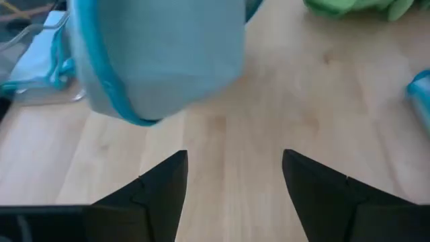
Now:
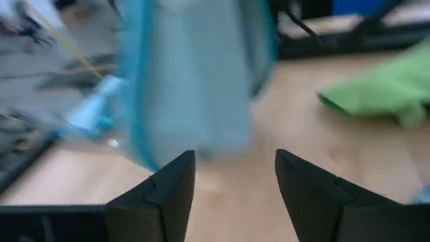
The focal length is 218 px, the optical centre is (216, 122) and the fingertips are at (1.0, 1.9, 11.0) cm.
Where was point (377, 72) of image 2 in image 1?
out of view
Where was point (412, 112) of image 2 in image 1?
[400, 2]
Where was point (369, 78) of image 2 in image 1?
out of view
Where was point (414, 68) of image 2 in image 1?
out of view
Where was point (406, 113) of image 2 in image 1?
[395, 5]
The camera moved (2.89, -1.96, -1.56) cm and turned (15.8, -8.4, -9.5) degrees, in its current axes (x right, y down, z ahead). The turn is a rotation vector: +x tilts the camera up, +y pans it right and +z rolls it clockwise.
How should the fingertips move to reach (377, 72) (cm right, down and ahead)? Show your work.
Same point in image 1: out of view, so can't triangulate
Depth by eye: about 26.0 cm
Right of the camera: about 19.4 cm
Down from the camera: about -6.0 cm
Offset = (right, down, depth) - fingertips = (19.4, -6.0, 26.0) - (1.0, 1.9, 11.0) = (18.4, -7.9, 15.0) cm
Would the fingertips close on that exact spot? no
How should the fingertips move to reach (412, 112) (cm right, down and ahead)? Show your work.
Same point in image 1: (400, 2)
Lens distortion: small
With the camera's turn undone = (400, 2) rotated by (-15.8, 8.4, 9.5) degrees = (455, 95)
Shift in x = 455 - 412 = 43 px
Pixels from centre = 455 - 216 = 239 px
Depth = (focal length * move right - pixels from centre * move ahead) / shift = (218 * 2.89 - 239 * (-1.56)) / 43 = (630.02 - (-372.84)) / 43 = 1002.86 / 43 = 23.3 cm
Right of the camera: about 21.2 cm
Down from the camera: about -1.1 cm
Offset = (right, down, depth) - fingertips = (21.2, -1.1, 23.3) - (1.0, 1.9, 11.0) = (20.2, -3.0, 12.3) cm
Would the fingertips close on that exact spot? no
